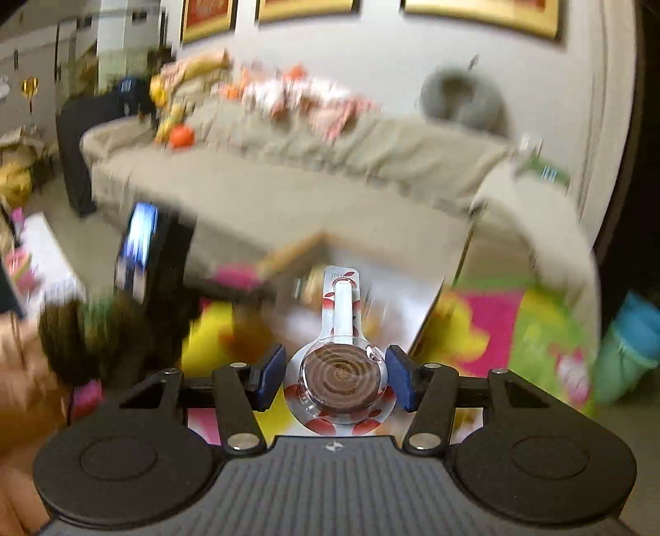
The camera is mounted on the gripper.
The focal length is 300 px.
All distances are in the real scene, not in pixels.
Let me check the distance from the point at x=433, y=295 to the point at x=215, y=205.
~78.6 cm
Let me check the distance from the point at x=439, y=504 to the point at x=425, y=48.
~145.7 cm
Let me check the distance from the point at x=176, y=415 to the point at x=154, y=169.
~155.5 cm
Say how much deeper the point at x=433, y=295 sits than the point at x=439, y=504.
~39.1 cm
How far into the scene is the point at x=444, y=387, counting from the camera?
~7.9 cm
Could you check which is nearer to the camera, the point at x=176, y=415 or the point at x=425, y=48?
The point at x=176, y=415
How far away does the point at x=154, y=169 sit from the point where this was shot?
~124.4 cm
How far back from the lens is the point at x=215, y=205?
~94.1 cm
